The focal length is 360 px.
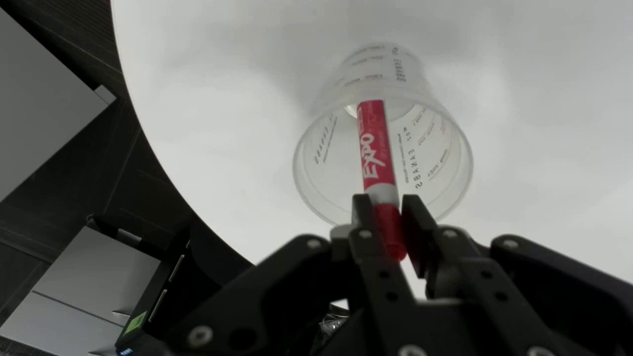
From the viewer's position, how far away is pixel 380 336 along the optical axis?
2.87 inches

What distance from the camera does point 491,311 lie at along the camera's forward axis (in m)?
0.083

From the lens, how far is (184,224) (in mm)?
1437

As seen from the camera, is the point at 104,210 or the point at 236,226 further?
the point at 104,210

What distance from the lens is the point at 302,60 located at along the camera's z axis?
26.6 cm

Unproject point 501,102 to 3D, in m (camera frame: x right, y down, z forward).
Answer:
(0.137, -0.057, 0.274)

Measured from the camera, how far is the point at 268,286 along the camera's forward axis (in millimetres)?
98

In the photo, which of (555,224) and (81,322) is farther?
(81,322)

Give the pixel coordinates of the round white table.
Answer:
(222,148)

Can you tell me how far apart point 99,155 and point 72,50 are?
368 millimetres

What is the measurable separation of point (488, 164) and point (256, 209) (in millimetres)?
224

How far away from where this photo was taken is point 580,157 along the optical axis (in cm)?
29.6

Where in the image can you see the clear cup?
(438, 153)

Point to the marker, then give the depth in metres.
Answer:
[377,148], 0.190 metres

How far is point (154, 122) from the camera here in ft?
1.014

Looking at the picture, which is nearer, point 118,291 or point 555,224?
point 555,224

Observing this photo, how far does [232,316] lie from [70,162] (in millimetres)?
1455

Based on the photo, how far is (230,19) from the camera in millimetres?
250

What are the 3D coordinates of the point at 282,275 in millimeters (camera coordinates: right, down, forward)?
(-10, 27, 103)

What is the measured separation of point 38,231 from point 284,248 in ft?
6.204
